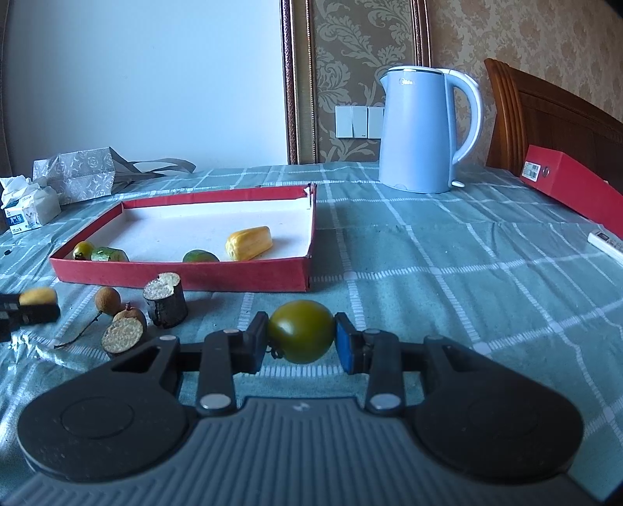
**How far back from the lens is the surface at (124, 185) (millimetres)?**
615mm

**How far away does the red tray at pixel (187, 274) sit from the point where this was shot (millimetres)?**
239mm

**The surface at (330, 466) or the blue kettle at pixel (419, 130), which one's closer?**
the surface at (330, 466)

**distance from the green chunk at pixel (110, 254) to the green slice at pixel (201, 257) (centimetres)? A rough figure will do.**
11cm

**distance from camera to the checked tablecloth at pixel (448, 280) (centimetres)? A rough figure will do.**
25cm

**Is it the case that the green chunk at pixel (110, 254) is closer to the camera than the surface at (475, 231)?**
yes

